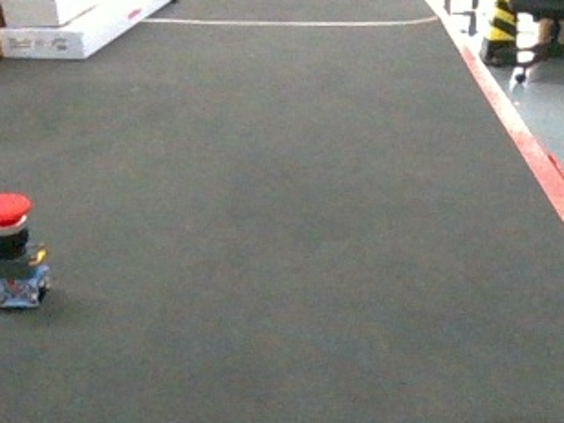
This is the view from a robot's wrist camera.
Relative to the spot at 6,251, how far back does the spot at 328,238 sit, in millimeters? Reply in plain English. Depth-wise, the spot at 328,238 exceeds the spot at 6,251 by 130 mm.
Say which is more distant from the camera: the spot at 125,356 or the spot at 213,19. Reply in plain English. Out of the spot at 125,356 and the spot at 213,19, the one further from the camera is the spot at 213,19.
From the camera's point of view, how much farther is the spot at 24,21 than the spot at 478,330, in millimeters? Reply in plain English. From the camera, the spot at 24,21 is more distant than the spot at 478,330 by 711 mm.
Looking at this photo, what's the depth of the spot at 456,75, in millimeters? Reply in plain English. The estimated depth of the spot at 456,75 from the camera is 1124 mm.
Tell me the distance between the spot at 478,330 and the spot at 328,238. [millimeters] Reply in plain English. The spot at 478,330 and the spot at 328,238 are 180 mm apart.
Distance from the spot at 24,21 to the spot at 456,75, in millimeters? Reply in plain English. Taking depth into account, the spot at 456,75 and the spot at 24,21 are 681 mm apart.
